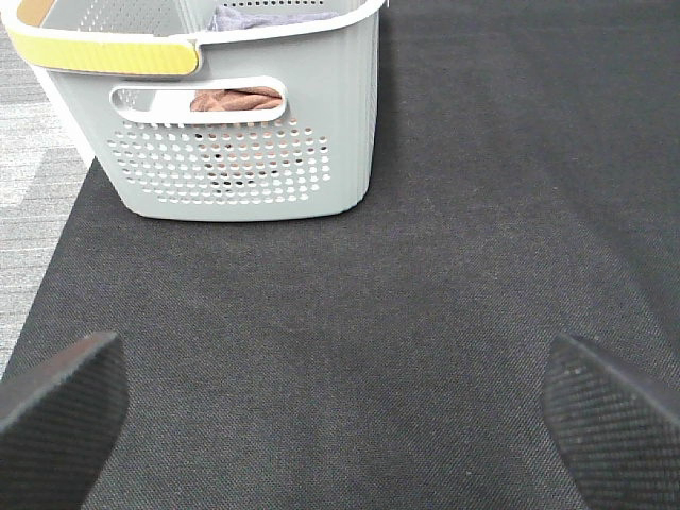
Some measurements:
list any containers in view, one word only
Basket
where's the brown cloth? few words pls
inside the grey basket
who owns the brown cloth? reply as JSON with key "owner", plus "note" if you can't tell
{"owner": null, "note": "can't tell from the photo"}
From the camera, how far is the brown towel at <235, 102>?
46.3 cm
